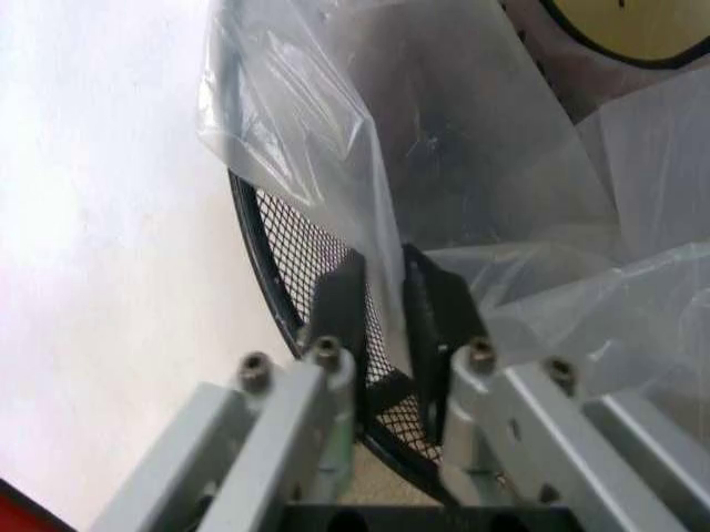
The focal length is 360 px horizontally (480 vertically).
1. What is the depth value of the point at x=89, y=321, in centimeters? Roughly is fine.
45 centimeters
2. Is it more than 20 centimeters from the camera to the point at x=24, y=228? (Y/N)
Y
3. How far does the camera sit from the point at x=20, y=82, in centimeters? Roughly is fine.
35 centimeters
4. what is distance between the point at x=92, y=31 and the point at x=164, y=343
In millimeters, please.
285 millimeters
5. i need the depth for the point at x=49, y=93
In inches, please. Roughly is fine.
14 inches
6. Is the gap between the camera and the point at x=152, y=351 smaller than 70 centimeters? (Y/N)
Y
